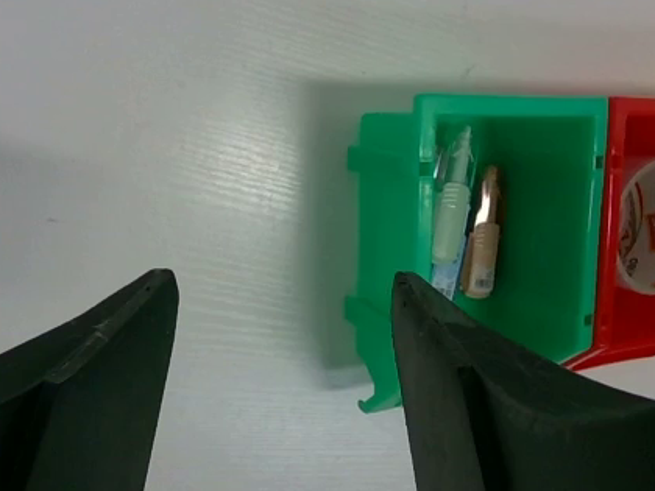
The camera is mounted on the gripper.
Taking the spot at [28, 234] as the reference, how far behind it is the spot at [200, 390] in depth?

About 4.9 centimetres

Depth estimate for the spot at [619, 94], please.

About 42.1 centimetres

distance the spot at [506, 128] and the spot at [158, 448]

About 27.5 centimetres

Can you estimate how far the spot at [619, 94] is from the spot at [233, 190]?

About 27.9 centimetres

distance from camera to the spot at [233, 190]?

About 33.0 centimetres

